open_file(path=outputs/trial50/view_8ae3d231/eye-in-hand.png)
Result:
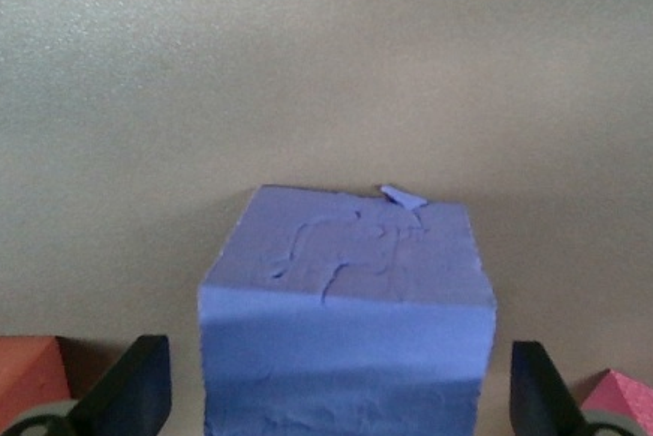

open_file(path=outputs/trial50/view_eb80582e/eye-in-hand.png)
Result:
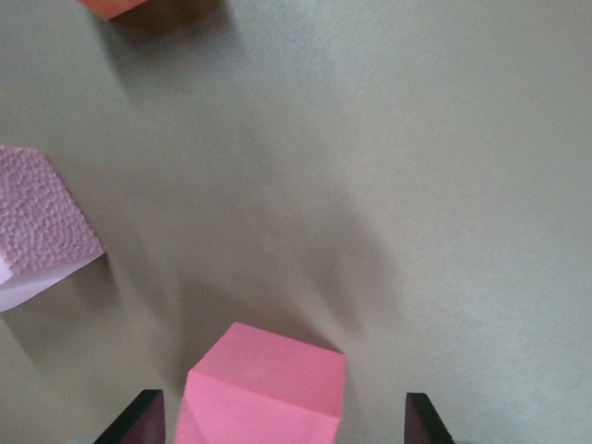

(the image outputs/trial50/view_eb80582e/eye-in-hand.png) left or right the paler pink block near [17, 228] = left
